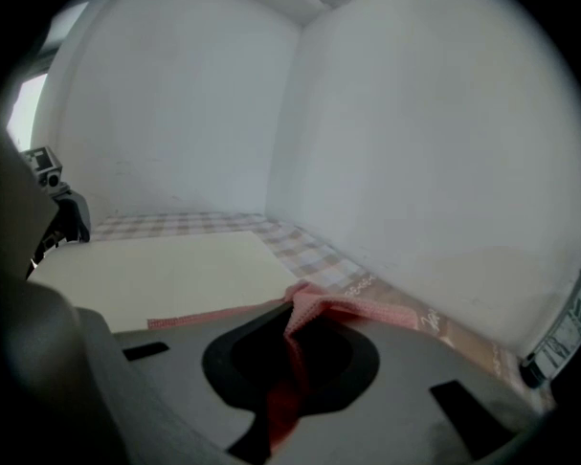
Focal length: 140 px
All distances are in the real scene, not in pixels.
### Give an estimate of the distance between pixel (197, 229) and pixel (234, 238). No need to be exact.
9 inches.

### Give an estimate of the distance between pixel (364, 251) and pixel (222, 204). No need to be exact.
23 inches.

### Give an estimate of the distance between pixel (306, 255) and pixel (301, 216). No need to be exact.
9 inches.

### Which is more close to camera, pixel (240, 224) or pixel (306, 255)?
Pixel (306, 255).

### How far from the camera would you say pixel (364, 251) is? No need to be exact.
14 inches.

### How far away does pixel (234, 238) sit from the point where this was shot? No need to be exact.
9 inches.

